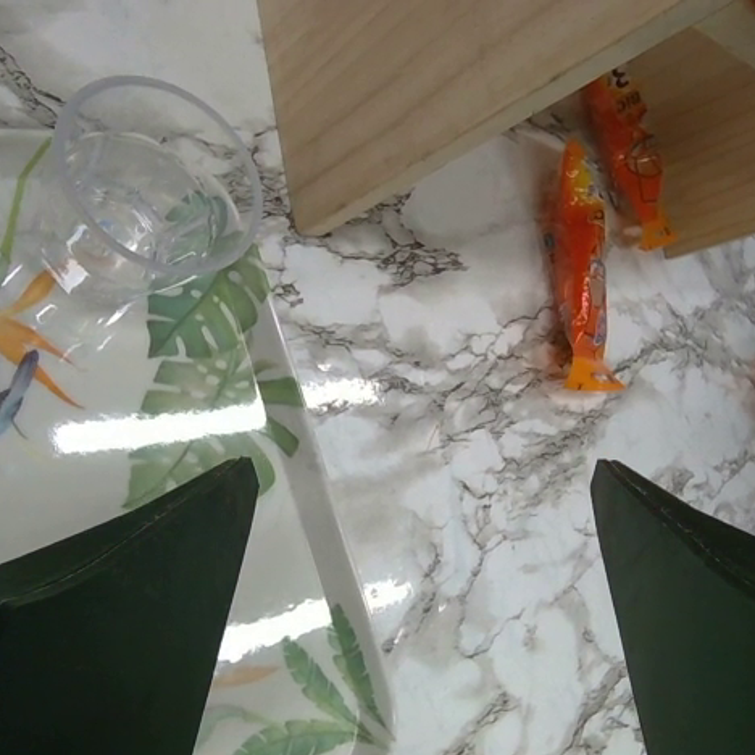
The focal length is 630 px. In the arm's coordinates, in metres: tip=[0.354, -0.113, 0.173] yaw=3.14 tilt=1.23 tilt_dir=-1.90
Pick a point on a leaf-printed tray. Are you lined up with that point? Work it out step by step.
Leaf-printed tray: at (171, 436)
Going straight down, the gripper lands at: (184, 504)
Offset right in the image ≈ -0.009 m
Offset up in the image ≈ 0.027 m
Image right, in the arm's axes = (cos(yaw), sin(yaw)) = (cos(3.14), sin(3.14)) = (-1.000, 0.002)
Image up, in the arm's axes = (-sin(yaw), cos(yaw)) = (-0.002, -1.000)
Move = offset right × image right + offset up × image up = -0.009 × (-1.000, 0.002) + 0.027 × (-0.002, -1.000) = (0.009, -0.027) m
Goal = tip + move = (0.354, -0.113) + (0.009, -0.027) = (0.363, -0.140) m
Distance to move = √(0.009² + (-0.027)²) = 0.028 m
Lined up (within 0.02 m)? 0.028 ≥ 0.02, so no
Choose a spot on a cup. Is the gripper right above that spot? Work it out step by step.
Cup: at (145, 179)
Going straight down, the gripper lands at: (184, 504)
Offset right in the image ≈ -0.036 m
Offset up in the image ≈ 0.123 m
Image right, in the arm's axes = (cos(yaw), sin(yaw)) = (cos(3.14), sin(3.14)) = (-1.000, 0.002)
Image up, in the arm's axes = (-sin(yaw), cos(yaw)) = (-0.002, -1.000)
Move = offset right × image right + offset up × image up = -0.036 × (-1.000, 0.002) + 0.123 × (-0.002, -1.000) = (0.036, -0.123) m
Goal = tip + move = (0.354, -0.113) + (0.036, -0.123) = (0.390, -0.236) m
Distance to move = √(0.036² + (-0.123)²) = 0.128 m
Lined up (within 0.02 m)? 0.128 ≥ 0.02, so no
